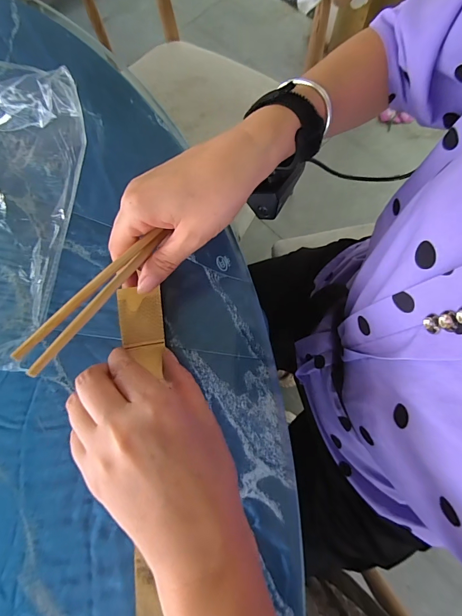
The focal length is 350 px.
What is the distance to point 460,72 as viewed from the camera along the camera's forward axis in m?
0.237

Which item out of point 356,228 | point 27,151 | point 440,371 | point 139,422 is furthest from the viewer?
point 356,228

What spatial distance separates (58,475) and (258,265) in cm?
40.7

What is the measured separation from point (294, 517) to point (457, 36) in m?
0.362

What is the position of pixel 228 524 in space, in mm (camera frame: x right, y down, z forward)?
(-1, 113, 206)

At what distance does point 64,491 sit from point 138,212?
0.704 ft

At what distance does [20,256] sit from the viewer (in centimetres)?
31.6

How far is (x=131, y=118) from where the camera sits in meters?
0.341

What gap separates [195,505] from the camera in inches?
7.93

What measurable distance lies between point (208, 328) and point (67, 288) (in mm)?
130

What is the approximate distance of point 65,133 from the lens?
32.2 cm

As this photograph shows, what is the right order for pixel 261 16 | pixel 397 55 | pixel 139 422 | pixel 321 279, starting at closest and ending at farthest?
pixel 139 422
pixel 397 55
pixel 321 279
pixel 261 16

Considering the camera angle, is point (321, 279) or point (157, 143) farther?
point (321, 279)

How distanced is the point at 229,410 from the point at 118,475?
10.7 cm

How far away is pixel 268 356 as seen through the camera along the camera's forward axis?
0.293 m

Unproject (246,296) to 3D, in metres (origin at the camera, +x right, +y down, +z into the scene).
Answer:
(0.013, -0.015, 0.303)

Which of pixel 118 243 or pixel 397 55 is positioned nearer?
pixel 118 243

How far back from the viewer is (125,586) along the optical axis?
0.268 meters

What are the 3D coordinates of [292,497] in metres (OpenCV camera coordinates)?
(0.045, 0.133, 0.275)

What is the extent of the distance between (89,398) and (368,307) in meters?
0.208

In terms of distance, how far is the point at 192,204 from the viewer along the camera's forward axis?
21.7 centimetres

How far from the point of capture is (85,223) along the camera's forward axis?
1.054 ft
